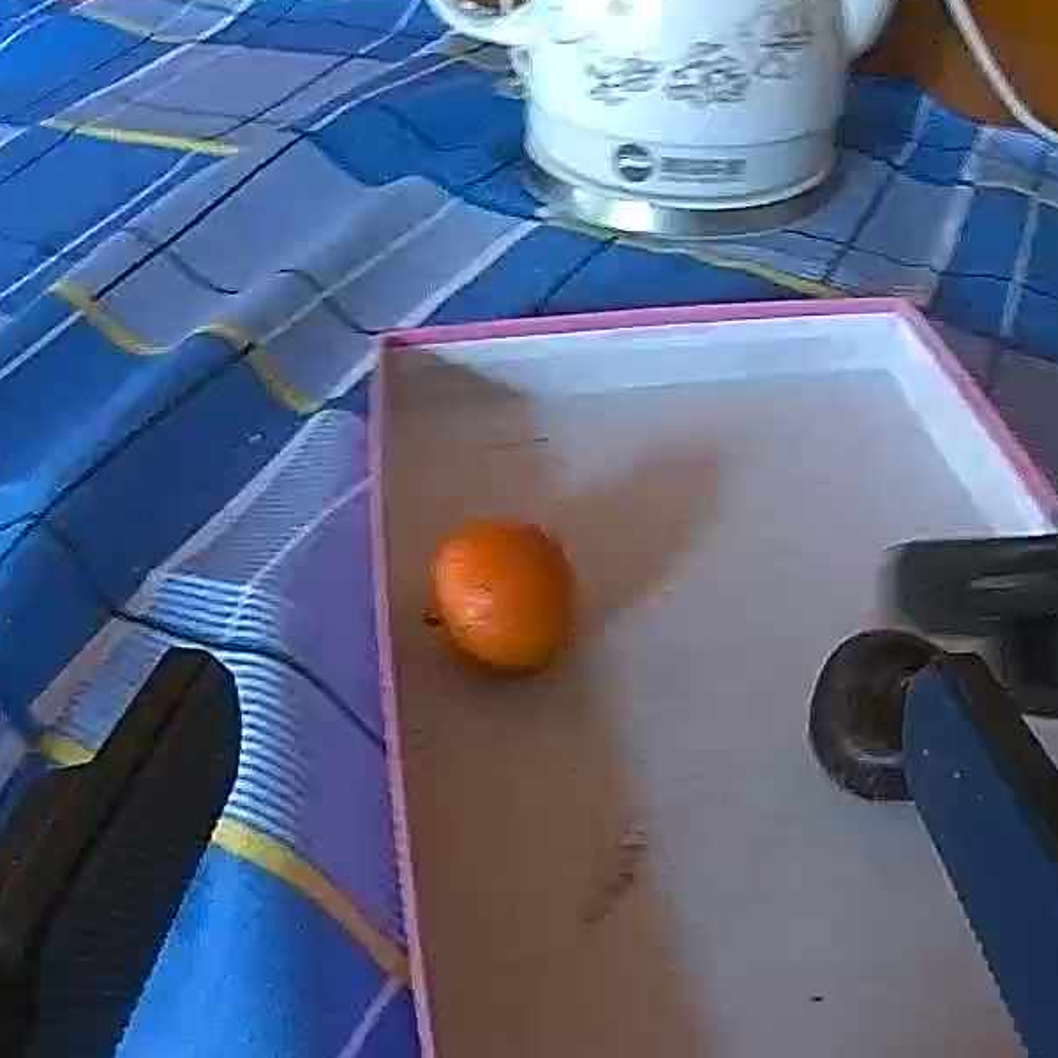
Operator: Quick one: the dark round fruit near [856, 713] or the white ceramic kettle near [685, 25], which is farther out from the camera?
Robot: the white ceramic kettle
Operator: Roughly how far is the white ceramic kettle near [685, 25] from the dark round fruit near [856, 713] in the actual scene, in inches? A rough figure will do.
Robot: 12 inches
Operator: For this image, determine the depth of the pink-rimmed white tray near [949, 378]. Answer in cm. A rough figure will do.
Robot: 35 centimeters
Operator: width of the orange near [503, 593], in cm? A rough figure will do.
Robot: 4 centimeters
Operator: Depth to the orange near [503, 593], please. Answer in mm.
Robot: 260 millimeters
